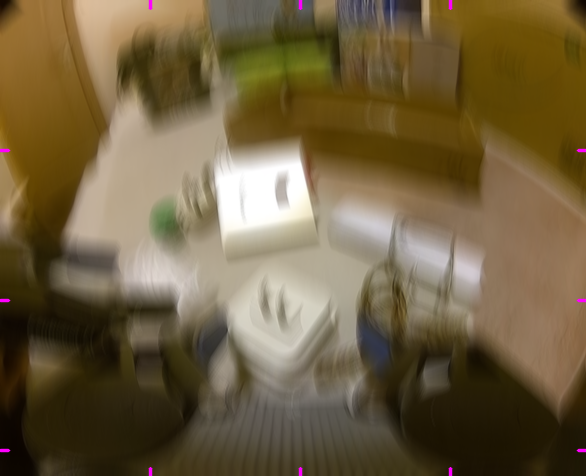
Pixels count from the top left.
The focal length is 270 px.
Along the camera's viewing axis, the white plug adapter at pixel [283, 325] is 6 inches out.
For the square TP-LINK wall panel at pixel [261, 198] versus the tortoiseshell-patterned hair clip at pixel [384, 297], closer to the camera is the tortoiseshell-patterned hair clip.
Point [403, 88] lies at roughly 15 inches from the camera.
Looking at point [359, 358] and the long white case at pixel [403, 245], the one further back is the long white case at pixel [403, 245].
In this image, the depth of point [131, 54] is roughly 41 inches.
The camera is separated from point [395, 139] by 10 inches.
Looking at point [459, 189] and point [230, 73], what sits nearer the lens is point [459, 189].
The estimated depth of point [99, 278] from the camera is 10 inches.
